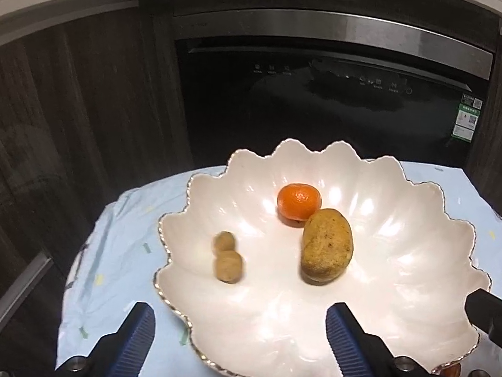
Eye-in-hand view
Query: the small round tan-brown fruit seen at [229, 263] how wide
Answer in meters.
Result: 0.025m
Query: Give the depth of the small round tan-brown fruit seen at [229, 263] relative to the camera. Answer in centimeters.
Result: 24.9cm
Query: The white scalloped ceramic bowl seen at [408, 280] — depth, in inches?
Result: 9.6in
